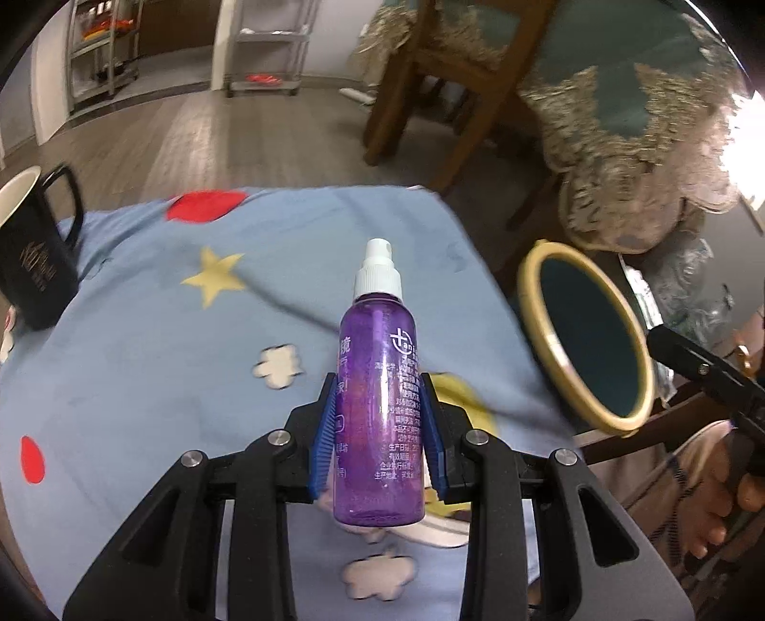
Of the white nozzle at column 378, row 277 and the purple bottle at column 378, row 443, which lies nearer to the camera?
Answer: That's the purple bottle.
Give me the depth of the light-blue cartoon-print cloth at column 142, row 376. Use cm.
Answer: 14.7 cm or so.
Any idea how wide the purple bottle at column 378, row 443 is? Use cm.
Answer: Probably around 2.9 cm.
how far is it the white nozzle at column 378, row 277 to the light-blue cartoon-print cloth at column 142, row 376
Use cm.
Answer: ~17.0 cm
